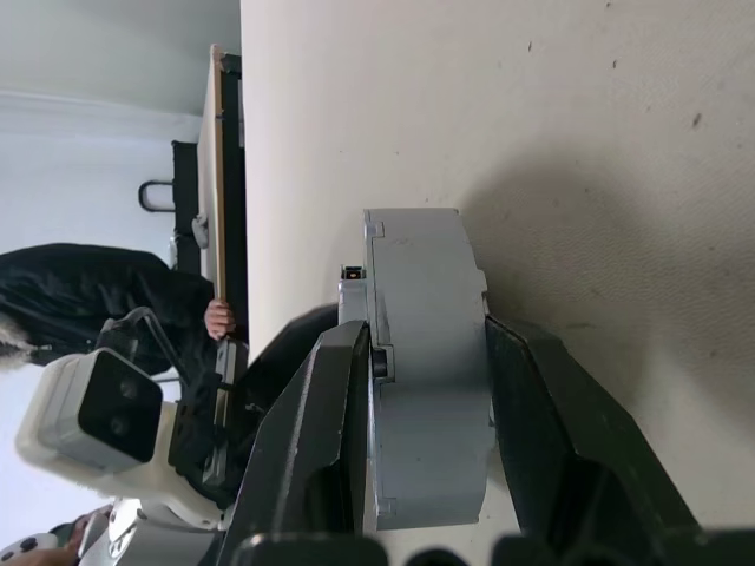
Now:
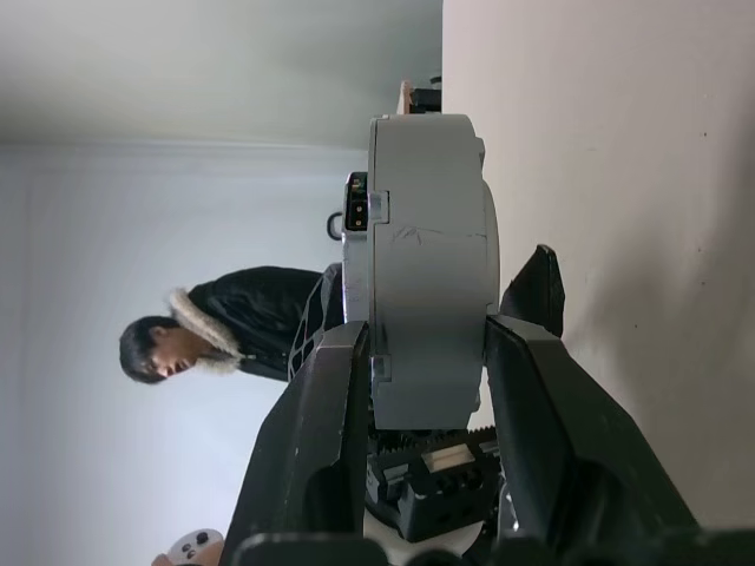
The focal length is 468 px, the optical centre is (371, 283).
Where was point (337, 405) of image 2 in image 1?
on the gripper
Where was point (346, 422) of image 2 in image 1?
on the gripper
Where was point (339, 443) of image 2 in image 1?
on the gripper
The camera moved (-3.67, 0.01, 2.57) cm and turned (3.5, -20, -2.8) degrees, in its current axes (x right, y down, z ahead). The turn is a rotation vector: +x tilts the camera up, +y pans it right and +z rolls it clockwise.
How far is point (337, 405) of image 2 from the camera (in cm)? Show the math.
Match in image 1: it moves with the camera, so can't triangulate
Depth ≈ 6.8 cm
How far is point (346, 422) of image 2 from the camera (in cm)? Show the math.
Match in image 1: it moves with the camera, so can't triangulate
Depth ≈ 6.6 cm
